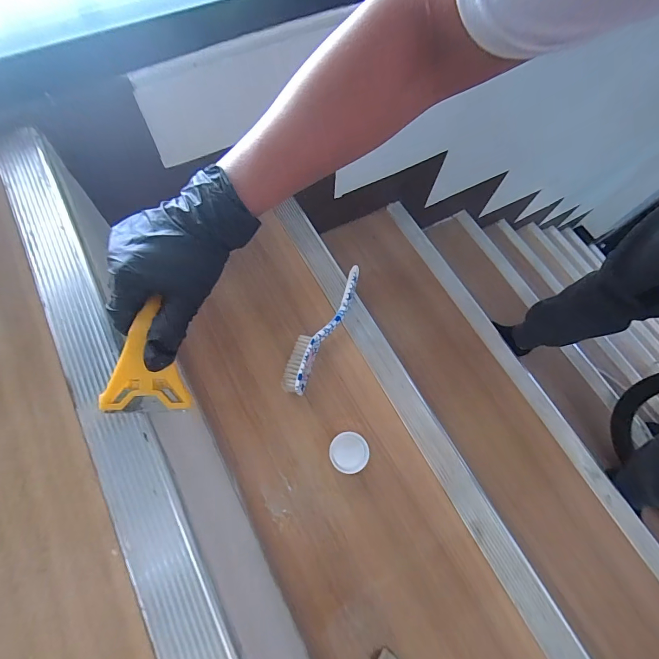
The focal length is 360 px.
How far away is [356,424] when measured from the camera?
0.481m

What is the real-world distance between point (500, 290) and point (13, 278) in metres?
1.177

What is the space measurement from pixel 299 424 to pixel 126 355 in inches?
10.24

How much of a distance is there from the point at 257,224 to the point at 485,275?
40.39 inches

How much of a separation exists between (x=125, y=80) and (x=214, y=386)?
366 millimetres

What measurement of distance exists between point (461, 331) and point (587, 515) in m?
0.390

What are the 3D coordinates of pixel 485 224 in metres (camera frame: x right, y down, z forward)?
(0.545, -0.367, 1.272)

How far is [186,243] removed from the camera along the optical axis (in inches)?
10.18

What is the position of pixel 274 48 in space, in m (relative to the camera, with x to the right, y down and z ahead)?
(-0.063, -0.319, 0.410)

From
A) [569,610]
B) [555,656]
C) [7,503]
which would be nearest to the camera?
[7,503]

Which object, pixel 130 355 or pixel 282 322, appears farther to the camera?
pixel 282 322

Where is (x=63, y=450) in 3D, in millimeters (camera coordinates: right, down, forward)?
(-194, 88, 259)

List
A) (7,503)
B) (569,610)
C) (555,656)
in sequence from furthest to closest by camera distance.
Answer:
(569,610), (555,656), (7,503)

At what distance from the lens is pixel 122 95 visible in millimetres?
405

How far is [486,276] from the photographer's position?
3.751 ft

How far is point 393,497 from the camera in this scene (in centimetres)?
45.0

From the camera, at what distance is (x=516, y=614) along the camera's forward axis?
41.0 centimetres

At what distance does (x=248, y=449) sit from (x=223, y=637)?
237 mm

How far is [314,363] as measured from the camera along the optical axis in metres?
0.495

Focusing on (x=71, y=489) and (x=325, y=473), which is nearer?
(x=71, y=489)

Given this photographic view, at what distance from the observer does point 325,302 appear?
54.1 cm

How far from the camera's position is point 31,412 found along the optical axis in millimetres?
267

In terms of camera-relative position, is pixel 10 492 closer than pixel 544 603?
Yes
